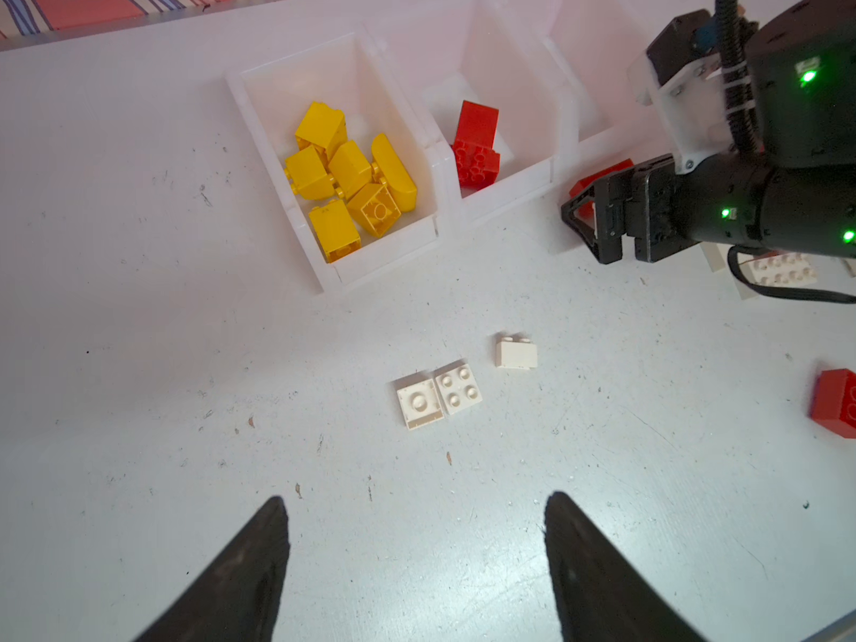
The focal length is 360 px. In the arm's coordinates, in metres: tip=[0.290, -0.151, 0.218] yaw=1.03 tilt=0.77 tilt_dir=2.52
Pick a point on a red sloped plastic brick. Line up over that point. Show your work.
Red sloped plastic brick: at (838, 402)
Spot straight below the gripper: (386, 464)
Gap right in the image ≈ 0.394 m
Gap up in the image ≈ 0.044 m
Image right, in the arm's axes = (cos(yaw), sin(yaw)) = (cos(1.03), sin(1.03)) = (0.515, 0.857)
Image up, in the arm's axes = (-sin(yaw), cos(yaw)) = (-0.857, 0.515)
Move = gap right × image right + gap up × image up = 0.394 × (0.515, 0.857) + 0.044 × (-0.857, 0.515) = (0.165, 0.360) m
Goal = tip + move = (0.290, -0.151) + (0.165, 0.360) = (0.455, 0.209) m
Distance to move = √(0.165² + 0.360²) = 0.396 m
Lined up before the move (within 0.02 m)? 0.396 ≥ 0.02, so no
